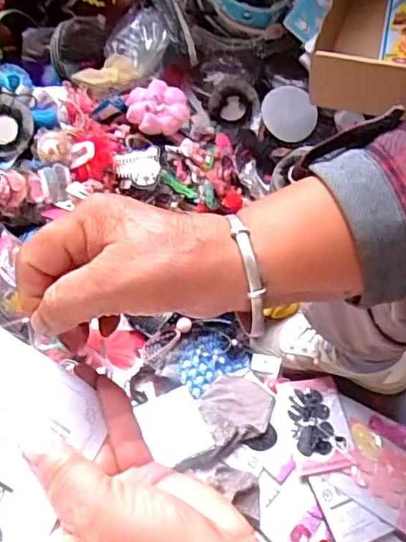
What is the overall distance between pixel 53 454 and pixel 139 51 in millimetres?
977

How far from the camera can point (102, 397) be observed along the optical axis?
0.911ft

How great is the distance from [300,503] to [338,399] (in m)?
0.15

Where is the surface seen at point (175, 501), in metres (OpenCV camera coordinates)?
(-0.011, 0.097, 0.223)

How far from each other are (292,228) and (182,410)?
0.51 meters

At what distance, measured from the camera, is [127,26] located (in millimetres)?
1084

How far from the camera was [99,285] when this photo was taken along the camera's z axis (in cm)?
24.3

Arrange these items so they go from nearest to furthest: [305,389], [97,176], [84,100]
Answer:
1. [305,389]
2. [97,176]
3. [84,100]

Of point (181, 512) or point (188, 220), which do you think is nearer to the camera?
point (181, 512)

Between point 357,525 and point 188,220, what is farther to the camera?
point 357,525

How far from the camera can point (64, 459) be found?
24.3 cm

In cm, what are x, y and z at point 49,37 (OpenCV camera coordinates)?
(-27.9, -42.8, 103.7)

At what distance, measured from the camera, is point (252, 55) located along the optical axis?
40.90 inches

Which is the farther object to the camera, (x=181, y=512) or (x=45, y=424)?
(x=45, y=424)

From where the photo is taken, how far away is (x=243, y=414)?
717 mm

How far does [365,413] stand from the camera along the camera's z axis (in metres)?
0.73

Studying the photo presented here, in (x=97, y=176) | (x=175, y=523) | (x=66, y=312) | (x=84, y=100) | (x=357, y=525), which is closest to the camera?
(x=175, y=523)

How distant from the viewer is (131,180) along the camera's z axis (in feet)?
2.82

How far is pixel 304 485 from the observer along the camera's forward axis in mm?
672

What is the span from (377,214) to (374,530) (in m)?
0.55

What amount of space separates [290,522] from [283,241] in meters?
0.52

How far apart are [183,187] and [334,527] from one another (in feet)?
1.80

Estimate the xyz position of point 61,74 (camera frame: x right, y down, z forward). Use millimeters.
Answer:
(-251, -352, 1010)
